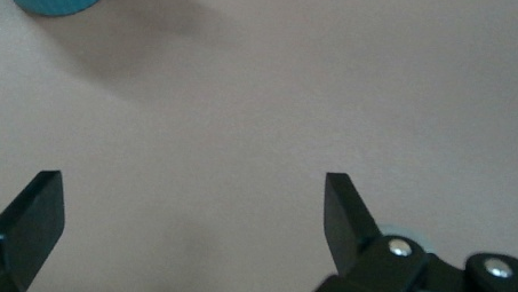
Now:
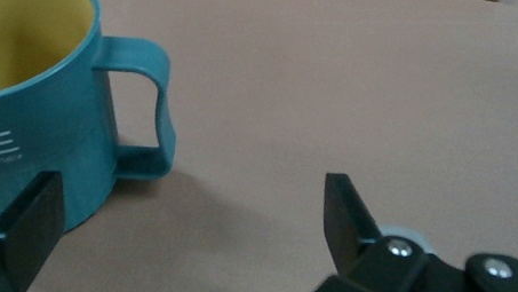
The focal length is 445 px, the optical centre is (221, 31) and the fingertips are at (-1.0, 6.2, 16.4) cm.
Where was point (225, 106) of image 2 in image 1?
out of view
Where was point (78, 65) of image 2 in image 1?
out of view
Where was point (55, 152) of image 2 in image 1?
out of view
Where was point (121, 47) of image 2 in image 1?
out of view
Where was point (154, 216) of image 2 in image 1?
[143, 7]
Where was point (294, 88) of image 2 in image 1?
out of view
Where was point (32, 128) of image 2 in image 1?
out of view
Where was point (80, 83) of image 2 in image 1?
out of view
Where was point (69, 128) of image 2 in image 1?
out of view
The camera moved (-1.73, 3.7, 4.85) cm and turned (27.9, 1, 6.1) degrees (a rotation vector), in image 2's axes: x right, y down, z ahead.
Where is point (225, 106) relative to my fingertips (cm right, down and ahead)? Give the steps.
Match in image 1: out of view, so can't triangulate
Estimated depth ≈ 26.1 cm
Right of the camera = (x - centre x) · depth / focal length = (225 - 221) · 26.1 / 445 = 0.2 cm
Down from the camera = (y - centre y) · depth / focal length = (106 - 31) · 26.1 / 445 = 4.4 cm
Offset = (right, down, depth) - fingertips = (0.2, 4.4, 26.1) - (-1.0, 6.2, 16.4) = (1.2, -1.8, 9.7) cm
Would closing now pinch that exact spot? no
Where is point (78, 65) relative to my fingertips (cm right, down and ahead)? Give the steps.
Match in image 1: out of view, so can't triangulate
Estimated depth ≈ 15.4 cm
Right of the camera = (x - centre x) · depth / focal length = (78 - 221) · 15.4 / 445 = -4.9 cm
Down from the camera = (y - centre y) · depth / focal length = (65 - 31) · 15.4 / 445 = 1.2 cm
Offset = (right, down, depth) - fingertips = (-4.9, 1.2, 15.4) - (-1.0, 6.2, 16.4) = (-3.9, -5.0, -1.0) cm
Would closing now pinch that exact spot? no
